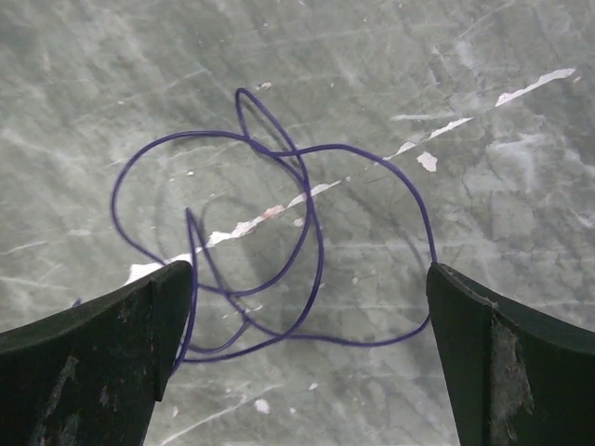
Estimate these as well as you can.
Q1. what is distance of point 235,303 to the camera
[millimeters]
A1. Depth: 190 mm.

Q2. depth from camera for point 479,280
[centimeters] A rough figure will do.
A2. Roughly 17 cm from the viewpoint.

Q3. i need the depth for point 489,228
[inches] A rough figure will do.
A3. Roughly 6 in.

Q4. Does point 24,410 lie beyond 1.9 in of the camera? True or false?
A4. True

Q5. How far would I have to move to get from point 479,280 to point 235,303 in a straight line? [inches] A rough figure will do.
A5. Looks like 4 in.

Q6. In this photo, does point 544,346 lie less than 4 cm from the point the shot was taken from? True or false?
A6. False

